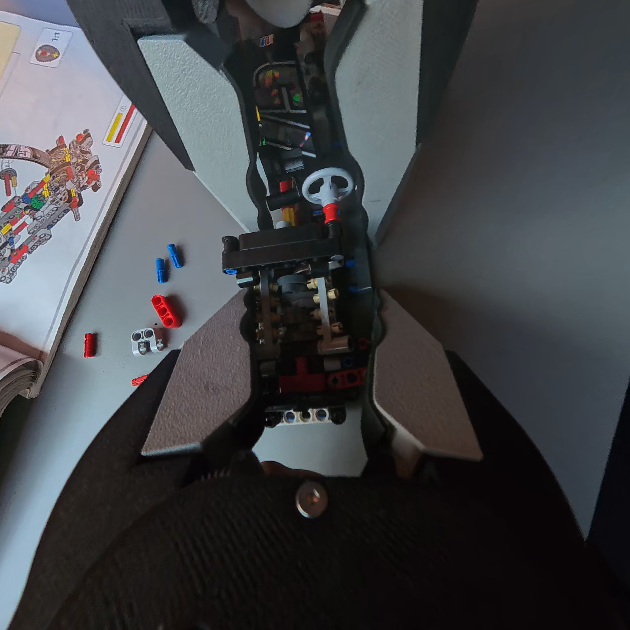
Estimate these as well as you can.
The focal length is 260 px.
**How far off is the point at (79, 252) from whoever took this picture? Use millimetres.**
181mm

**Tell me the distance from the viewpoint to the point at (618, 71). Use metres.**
0.152m

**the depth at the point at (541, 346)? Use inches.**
5.4in

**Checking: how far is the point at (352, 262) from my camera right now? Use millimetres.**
139mm

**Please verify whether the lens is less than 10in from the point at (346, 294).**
yep

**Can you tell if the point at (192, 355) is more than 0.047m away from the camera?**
yep

